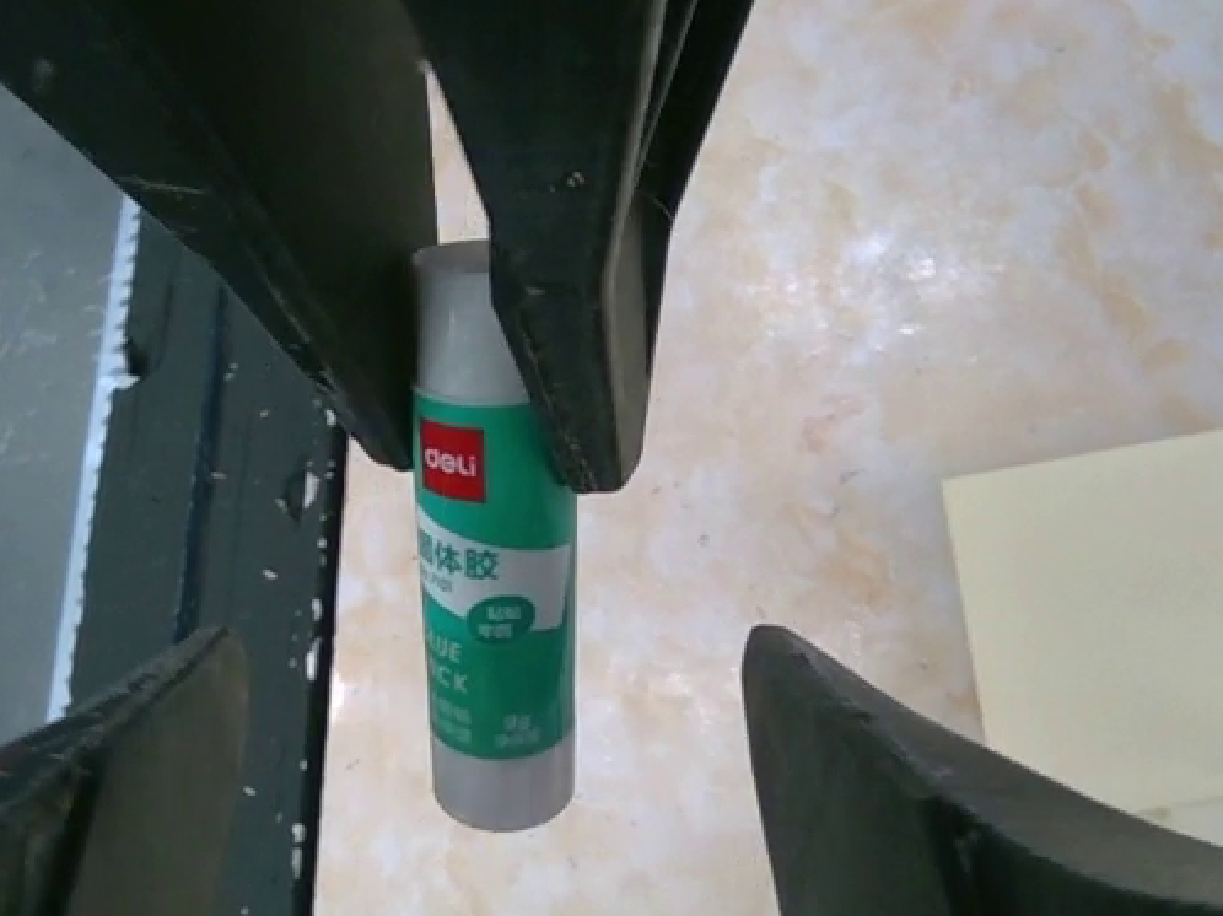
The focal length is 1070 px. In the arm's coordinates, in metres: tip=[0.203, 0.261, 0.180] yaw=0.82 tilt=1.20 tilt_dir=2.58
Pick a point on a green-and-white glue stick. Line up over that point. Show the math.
Green-and-white glue stick: pixel (489, 494)
Going straight down, the gripper lands at: (495, 654)
Error right in the picture ≈ 0.015 m
Error up in the picture ≈ 0.011 m
Picture right, in the arm's axes = (cos(yaw), sin(yaw)) = (cos(0.82), sin(0.82)) = (0.682, 0.731)
Picture up, in the arm's axes = (-sin(yaw), cos(yaw)) = (-0.731, 0.682)
Move = error right × picture right + error up × picture up = 0.015 × (0.682, 0.731) + 0.011 × (-0.731, 0.682) = (0.002, 0.018) m
Goal = tip + move = (0.203, 0.261) + (0.002, 0.018) = (0.205, 0.279) m
Distance to move = √(0.002² + 0.018²) = 0.018 m
Lined up before moving (within 0.02 m)? 0.018 < 0.02, so yes
